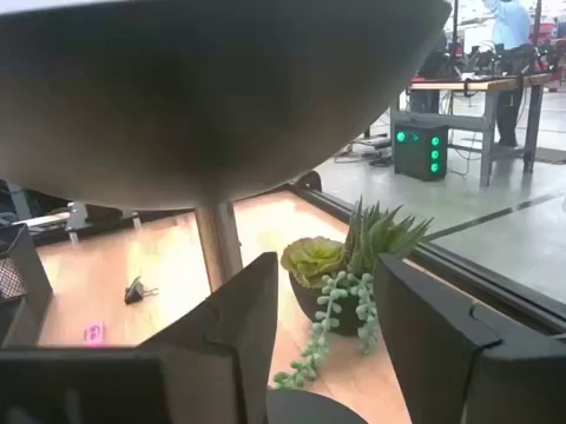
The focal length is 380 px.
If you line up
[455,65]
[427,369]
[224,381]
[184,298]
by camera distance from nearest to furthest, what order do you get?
[224,381], [427,369], [184,298], [455,65]

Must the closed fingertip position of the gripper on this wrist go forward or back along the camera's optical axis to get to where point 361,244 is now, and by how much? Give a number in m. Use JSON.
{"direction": "forward", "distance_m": 0.238}

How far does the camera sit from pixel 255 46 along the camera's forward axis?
0.228 feet

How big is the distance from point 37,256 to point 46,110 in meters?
0.517

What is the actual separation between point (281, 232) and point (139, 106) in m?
0.563

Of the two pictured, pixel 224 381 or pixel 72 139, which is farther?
pixel 72 139

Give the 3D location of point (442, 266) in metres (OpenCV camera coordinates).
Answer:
(0.194, 0.066, 0.458)

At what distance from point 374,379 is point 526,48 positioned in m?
3.142

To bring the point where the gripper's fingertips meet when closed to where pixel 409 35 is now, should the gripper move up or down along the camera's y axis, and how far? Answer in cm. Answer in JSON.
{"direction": "up", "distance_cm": 5.8}

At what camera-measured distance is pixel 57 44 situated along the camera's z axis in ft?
0.204

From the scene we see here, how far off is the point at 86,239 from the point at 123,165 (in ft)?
2.263

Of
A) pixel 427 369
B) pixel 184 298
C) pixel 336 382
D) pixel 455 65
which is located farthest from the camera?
pixel 455 65

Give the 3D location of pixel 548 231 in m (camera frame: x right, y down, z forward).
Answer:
(1.517, 0.111, 2.122)

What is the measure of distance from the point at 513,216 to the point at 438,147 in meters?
0.935

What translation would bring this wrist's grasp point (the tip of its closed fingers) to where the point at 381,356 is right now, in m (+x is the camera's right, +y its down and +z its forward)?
(0.075, 0.111, 0.232)

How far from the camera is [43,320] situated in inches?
17.88

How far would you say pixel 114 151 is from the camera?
0.081 meters

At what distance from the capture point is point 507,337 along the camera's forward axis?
0.060 meters

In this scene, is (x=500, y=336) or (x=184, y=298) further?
(x=184, y=298)

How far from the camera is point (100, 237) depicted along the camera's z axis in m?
0.695

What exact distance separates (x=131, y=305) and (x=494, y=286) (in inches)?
16.59

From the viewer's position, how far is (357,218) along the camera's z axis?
0.370m

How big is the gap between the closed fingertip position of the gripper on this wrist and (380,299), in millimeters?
16

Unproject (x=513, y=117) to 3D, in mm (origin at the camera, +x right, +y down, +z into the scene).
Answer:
(1925, -793, 3121)

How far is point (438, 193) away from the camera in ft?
9.434

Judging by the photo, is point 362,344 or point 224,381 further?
point 362,344

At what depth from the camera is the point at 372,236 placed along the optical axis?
348mm
